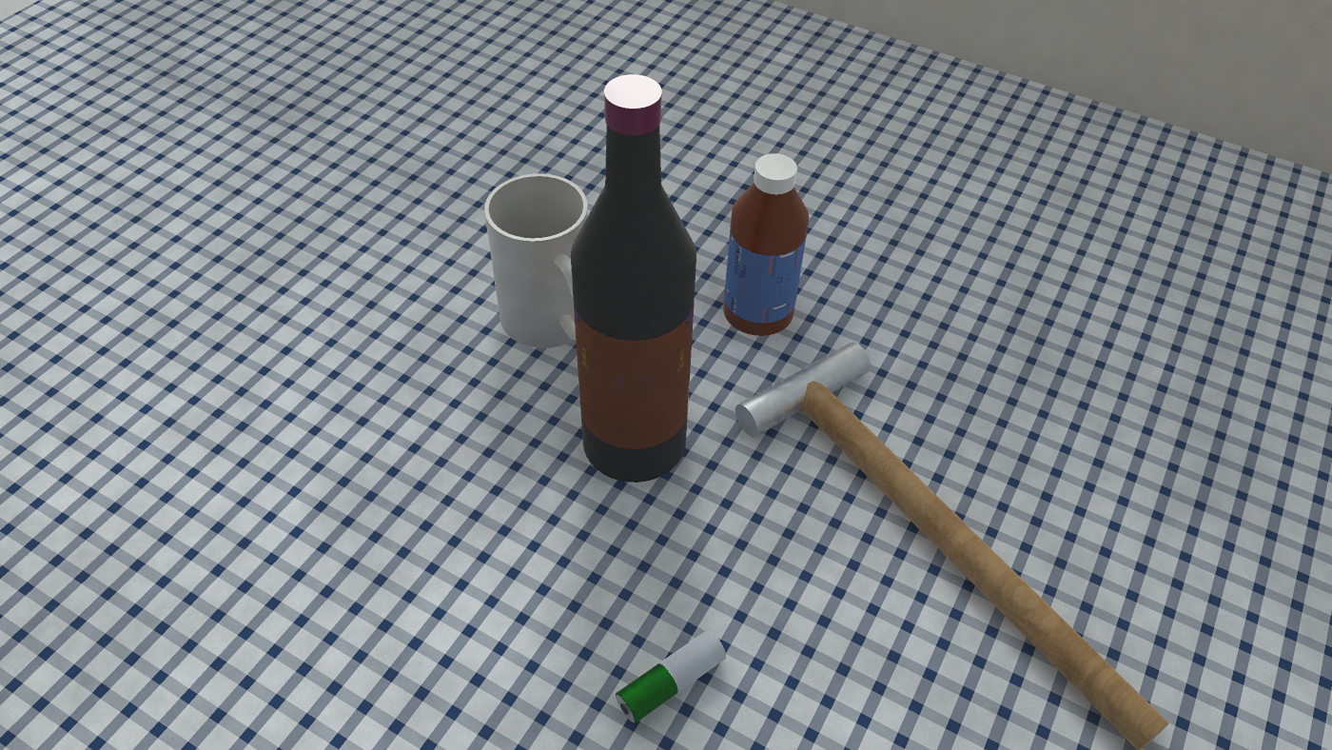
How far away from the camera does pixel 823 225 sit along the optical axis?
0.941 meters

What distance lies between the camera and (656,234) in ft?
1.979

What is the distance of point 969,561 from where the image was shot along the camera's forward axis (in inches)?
27.44

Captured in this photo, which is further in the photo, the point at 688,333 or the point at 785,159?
the point at 785,159

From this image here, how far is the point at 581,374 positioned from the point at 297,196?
1.328 feet

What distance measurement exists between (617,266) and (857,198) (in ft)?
1.382

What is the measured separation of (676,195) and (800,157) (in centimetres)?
13.1

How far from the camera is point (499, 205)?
2.620ft

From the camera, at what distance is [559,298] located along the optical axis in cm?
80.3

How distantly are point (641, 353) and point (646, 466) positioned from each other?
4.73 inches

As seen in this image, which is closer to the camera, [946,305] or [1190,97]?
[946,305]

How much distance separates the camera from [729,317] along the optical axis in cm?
85.7

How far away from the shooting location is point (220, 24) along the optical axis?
1.130m

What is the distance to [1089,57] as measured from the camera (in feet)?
3.427

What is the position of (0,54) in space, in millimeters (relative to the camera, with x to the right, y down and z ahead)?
(-680, -327, 1085)

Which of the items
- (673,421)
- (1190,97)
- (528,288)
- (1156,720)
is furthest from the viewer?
(1190,97)

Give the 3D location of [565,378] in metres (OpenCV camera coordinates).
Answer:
(-0.077, 0.003, 0.820)
